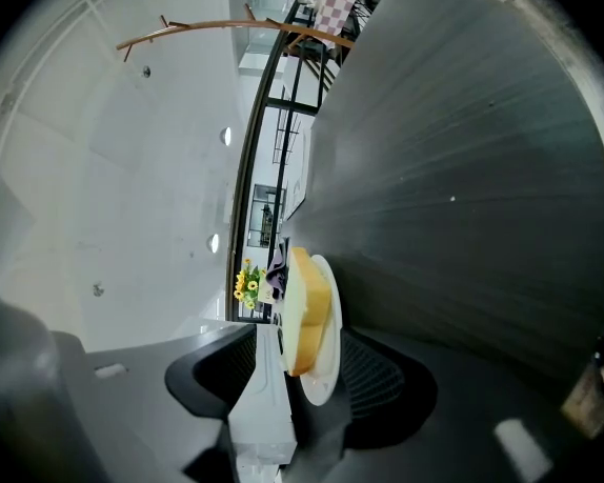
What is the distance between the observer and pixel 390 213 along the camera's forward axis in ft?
0.292

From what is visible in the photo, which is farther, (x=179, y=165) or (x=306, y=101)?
(x=179, y=165)

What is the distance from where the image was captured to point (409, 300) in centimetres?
6.7

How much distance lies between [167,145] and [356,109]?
4.443 metres

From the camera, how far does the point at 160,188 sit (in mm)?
2754

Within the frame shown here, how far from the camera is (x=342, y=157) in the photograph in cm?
16.6

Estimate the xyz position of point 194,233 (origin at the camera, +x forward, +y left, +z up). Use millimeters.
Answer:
(4352, 3327, 291)

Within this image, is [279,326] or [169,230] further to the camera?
[169,230]

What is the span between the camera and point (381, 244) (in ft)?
0.309

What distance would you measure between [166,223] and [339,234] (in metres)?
4.456

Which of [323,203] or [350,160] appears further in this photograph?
[323,203]

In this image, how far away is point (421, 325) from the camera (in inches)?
2.24

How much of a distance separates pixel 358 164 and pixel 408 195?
70 millimetres

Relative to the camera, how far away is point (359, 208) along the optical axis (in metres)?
0.124

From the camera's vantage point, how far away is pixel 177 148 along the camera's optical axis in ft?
9.741

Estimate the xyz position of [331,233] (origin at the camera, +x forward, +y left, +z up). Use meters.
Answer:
(0.174, -0.033, 0.009)

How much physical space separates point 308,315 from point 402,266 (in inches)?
2.77

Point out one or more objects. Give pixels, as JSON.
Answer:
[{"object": "plate", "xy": [326, 336]}]
